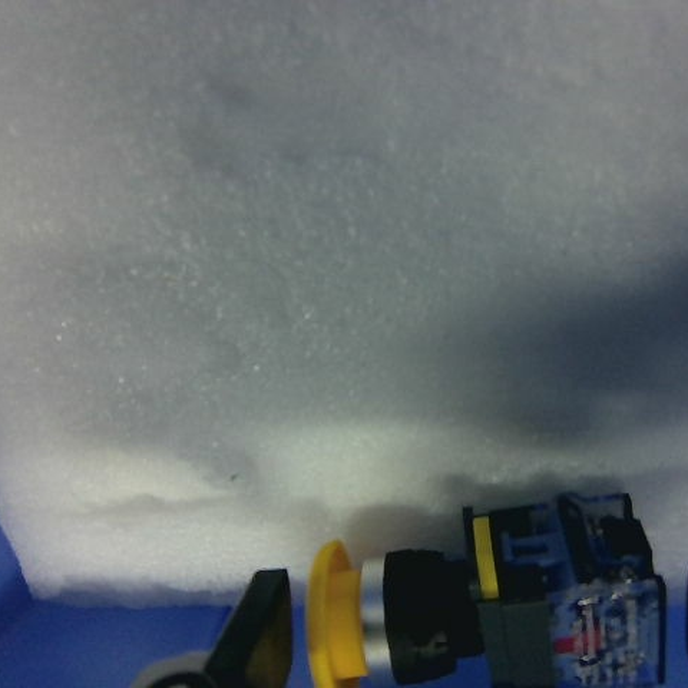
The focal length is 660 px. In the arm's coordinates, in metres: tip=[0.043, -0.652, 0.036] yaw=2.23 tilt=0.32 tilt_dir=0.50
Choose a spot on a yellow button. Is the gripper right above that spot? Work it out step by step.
Yellow button: at (485, 602)
Spot straight below the gripper: (484, 584)
Gap right in the picture: about 0.000 m
Gap up in the picture: about 0.010 m (measured parallel to the ground, though from here the point appears below the landing spot)
Picture right, in the arm's axes = (cos(yaw), sin(yaw)) = (cos(2.23), sin(2.23)) = (-0.612, 0.790)
Picture up, in the arm's axes = (-sin(yaw), cos(yaw)) = (-0.790, -0.612)
Move = gap right * picture right + gap up * picture up = 0.000 * (-0.612, 0.790) + 0.010 * (-0.790, -0.612) = (-0.008, -0.006) m
Target = tip + move = (0.043, -0.652) + (-0.008, -0.006) = (0.035, -0.658) m
Distance to move = sqrt((-0.008)^2 + (-0.006)^2) = 0.010 m
Lined up (within 0.02 m)? 0.010 < 0.02, so yes
